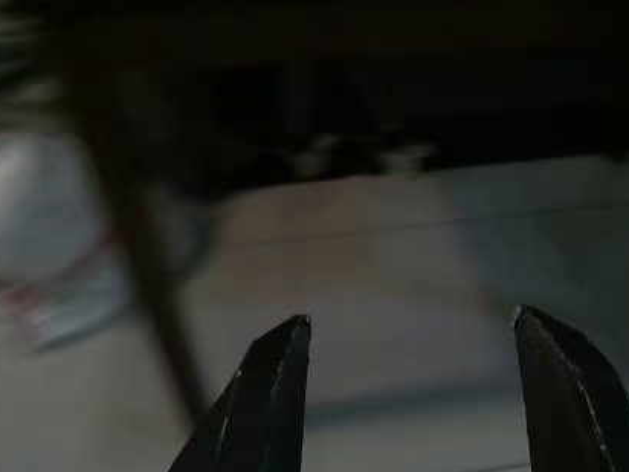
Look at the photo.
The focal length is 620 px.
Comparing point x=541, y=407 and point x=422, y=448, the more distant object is point x=422, y=448.
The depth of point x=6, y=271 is 1.026 m.
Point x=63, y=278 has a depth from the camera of 1.094 m.
